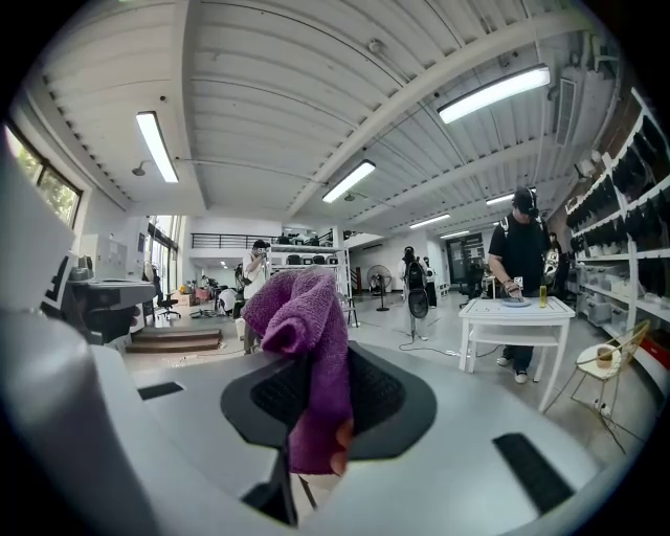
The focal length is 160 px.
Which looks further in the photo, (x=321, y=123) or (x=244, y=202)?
(x=244, y=202)

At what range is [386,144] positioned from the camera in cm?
188.7

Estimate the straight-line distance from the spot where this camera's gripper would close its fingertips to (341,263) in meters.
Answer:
4.119

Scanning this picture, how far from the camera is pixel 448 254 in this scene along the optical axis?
5055mm

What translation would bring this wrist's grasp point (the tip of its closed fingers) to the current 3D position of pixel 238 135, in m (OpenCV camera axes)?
(-1.209, -1.697, 1.374)

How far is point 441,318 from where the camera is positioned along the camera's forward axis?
312.9 centimetres

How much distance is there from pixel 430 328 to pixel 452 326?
0.472 metres

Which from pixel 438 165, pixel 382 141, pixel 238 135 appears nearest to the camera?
pixel 238 135

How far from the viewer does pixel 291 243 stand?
3.463 meters

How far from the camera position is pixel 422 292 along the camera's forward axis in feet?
7.634

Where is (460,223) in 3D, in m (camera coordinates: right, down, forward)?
(4.403, -1.482, 4.623)

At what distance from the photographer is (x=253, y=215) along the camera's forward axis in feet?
11.458

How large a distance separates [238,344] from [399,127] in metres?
4.257

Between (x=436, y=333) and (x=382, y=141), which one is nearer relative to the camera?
(x=382, y=141)

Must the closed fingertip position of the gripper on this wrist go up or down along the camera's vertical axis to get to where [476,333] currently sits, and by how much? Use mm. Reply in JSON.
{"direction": "down", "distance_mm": 503}

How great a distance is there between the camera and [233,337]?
2801 mm

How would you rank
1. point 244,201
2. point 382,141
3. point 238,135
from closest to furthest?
point 238,135
point 382,141
point 244,201

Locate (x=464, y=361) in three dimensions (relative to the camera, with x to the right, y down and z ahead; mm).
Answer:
(1014, 752, 921)

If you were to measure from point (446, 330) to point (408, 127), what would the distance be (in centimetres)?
331.0

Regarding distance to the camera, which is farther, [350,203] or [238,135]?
[350,203]

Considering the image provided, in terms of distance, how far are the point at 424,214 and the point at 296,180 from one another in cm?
394.0

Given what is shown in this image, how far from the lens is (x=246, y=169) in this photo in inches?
84.50

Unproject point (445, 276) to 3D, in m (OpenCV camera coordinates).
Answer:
(4.004, 0.405, 5.049)

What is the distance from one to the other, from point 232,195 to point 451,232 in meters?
6.448

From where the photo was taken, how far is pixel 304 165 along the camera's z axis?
7.563ft

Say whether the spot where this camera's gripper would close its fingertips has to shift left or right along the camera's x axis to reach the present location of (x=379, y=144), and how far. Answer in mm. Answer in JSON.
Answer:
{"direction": "right", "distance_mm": 648}

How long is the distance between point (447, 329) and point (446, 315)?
0.985 metres
